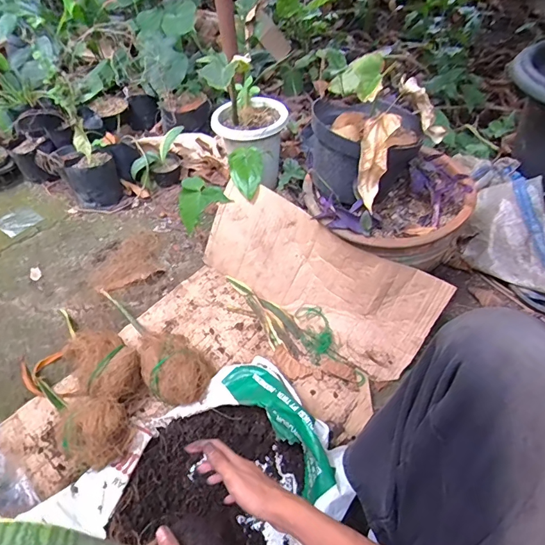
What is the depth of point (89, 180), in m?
1.12
